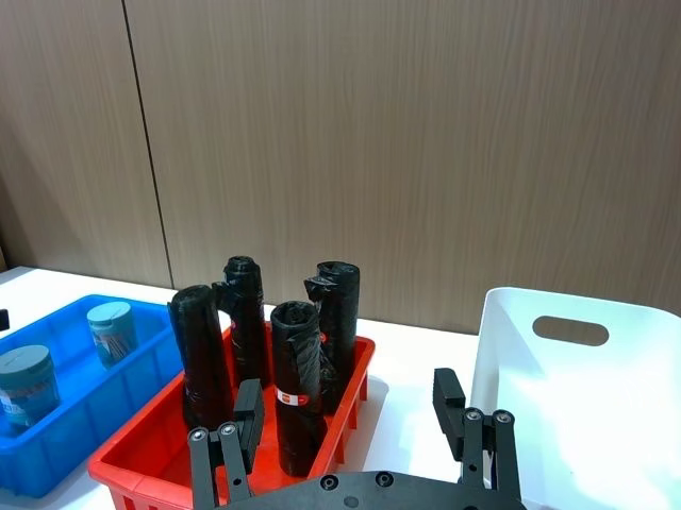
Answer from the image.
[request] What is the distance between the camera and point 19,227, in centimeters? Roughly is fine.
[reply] 83 centimeters
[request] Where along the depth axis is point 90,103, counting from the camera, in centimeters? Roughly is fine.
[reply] 68 centimeters
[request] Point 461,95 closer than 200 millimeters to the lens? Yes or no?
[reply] no
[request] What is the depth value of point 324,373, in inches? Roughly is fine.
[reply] 18 inches
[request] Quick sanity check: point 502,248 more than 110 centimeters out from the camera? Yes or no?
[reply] no
